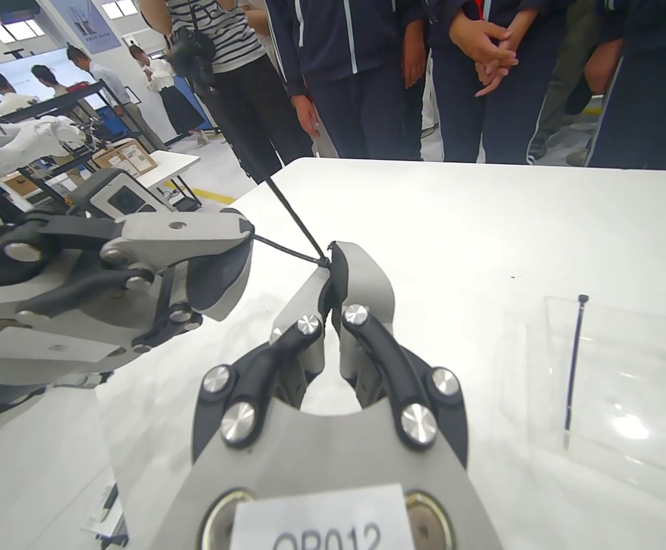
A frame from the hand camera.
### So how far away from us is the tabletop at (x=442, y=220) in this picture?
Somewhere near 0.320 meters.

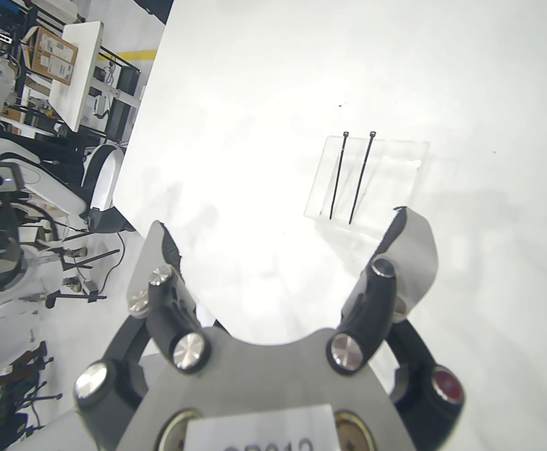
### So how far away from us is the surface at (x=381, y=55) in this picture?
Somewhere near 0.208 meters.

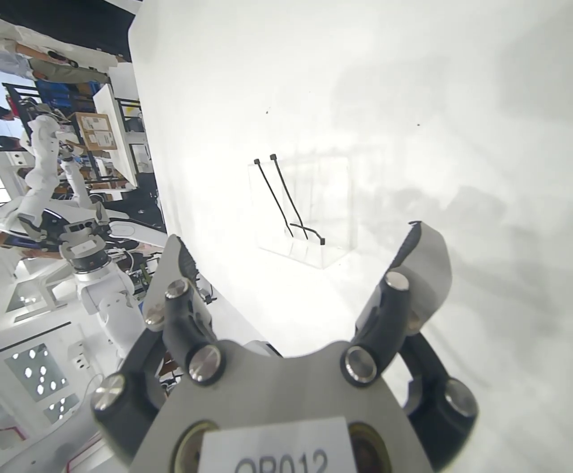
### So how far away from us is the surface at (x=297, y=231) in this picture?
Somewhere near 0.237 meters.

